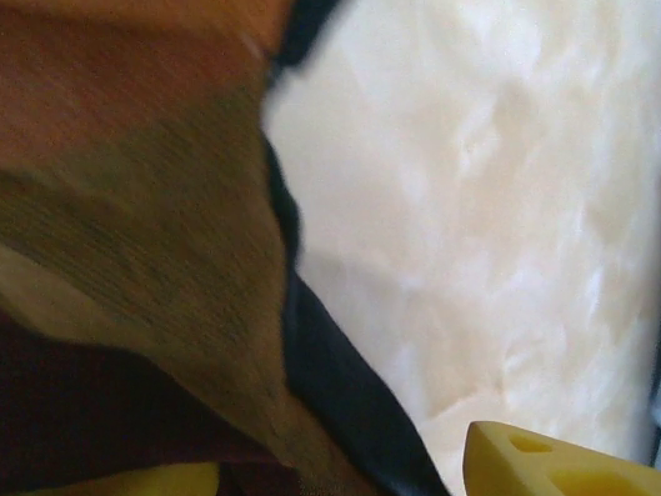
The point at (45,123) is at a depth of 6.4 cm.
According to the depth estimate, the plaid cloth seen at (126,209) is 6.8 cm from the camera.
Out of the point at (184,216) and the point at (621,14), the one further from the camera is the point at (621,14).
